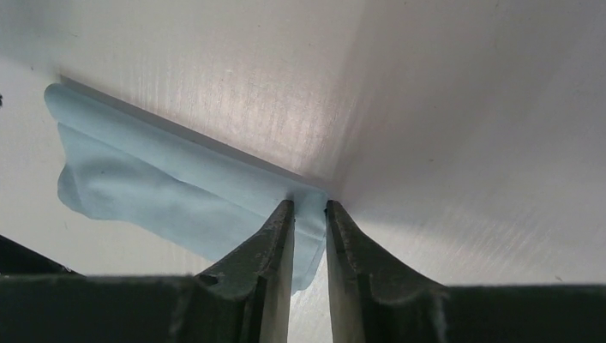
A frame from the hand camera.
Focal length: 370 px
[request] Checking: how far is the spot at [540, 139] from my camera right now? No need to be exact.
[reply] 0.11 metres
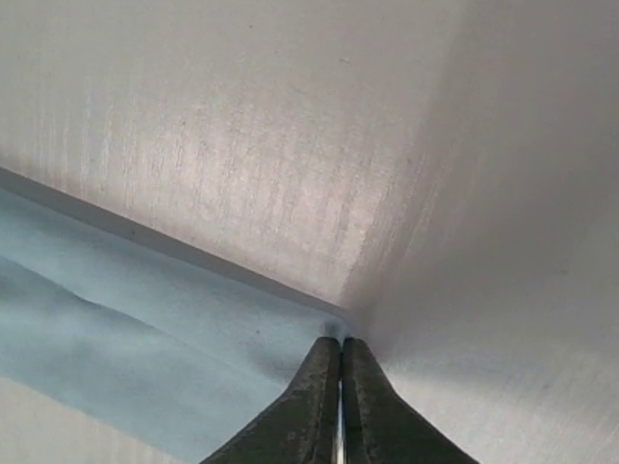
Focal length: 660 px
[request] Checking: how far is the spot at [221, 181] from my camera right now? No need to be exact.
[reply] 0.14 metres
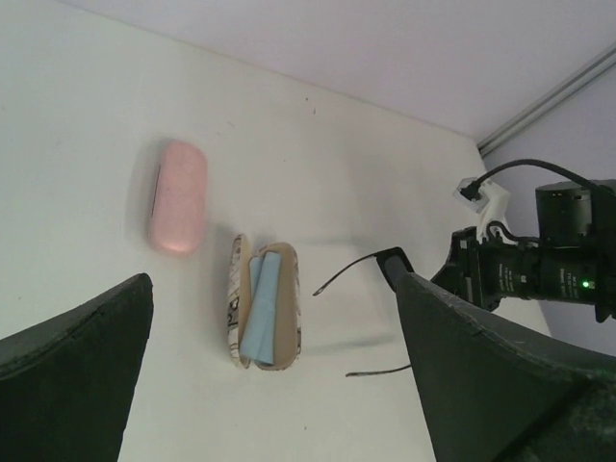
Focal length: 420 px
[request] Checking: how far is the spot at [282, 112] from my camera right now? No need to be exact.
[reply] 0.71 metres
